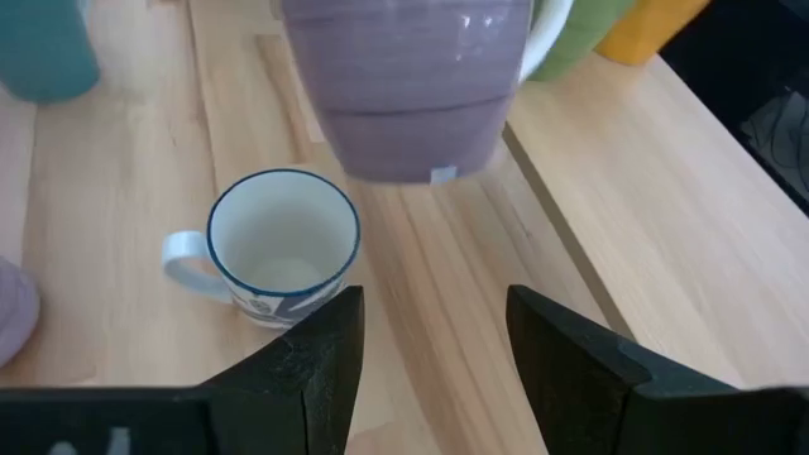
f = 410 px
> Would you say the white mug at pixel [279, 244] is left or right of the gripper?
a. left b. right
a. left
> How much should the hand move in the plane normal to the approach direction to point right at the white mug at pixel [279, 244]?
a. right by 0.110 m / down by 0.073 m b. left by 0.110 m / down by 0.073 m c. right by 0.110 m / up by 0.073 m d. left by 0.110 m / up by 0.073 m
b. left by 0.110 m / down by 0.073 m
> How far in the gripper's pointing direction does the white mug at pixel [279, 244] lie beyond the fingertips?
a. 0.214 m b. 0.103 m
a. 0.214 m
